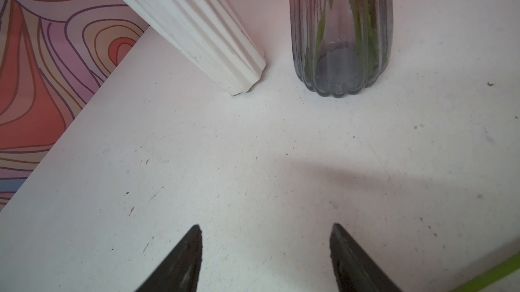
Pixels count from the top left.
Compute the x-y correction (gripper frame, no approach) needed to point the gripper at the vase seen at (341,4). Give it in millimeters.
Right: 63 mm and up: 100 mm.
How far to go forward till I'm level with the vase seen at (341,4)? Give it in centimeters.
10.8 cm.
